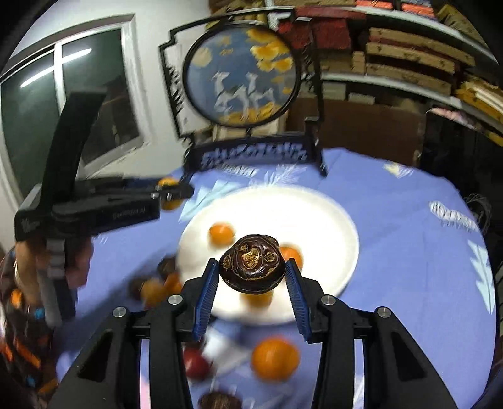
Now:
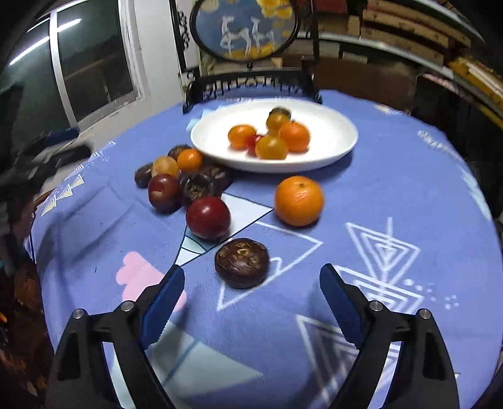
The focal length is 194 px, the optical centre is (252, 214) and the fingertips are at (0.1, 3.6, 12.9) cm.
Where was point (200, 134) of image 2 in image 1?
[189, 244]
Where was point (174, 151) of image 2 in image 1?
[163, 267]
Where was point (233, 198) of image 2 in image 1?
[218, 337]
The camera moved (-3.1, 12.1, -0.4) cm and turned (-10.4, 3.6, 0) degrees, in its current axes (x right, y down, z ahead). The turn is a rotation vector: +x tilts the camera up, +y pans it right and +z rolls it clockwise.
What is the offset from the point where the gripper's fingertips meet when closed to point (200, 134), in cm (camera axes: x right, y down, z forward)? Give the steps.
Same point in image 1: (189, 244)
Lens distortion: too large to triangulate
Estimated depth: about 27.7 cm
Right of the camera: about -8.2 cm
Down from the camera: about -12.4 cm
Offset = (right, down, depth) - fingertips = (-8.2, -12.4, 27.7) - (0.1, 3.6, 12.9) = (-8.3, -16.0, 14.8) cm
Between the fingers? no
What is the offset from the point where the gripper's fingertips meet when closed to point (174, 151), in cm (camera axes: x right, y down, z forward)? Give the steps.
Same point in image 1: (163, 267)
Lens distortion: too large to triangulate
Estimated depth: about 25.7 cm
Right of the camera: about -11.5 cm
Down from the camera: about -9.1 cm
Offset = (right, down, depth) - fingertips = (-11.5, -9.1, 25.7) - (0.1, 3.6, 12.9) = (-11.6, -12.7, 12.8) cm
Between the fingers? no
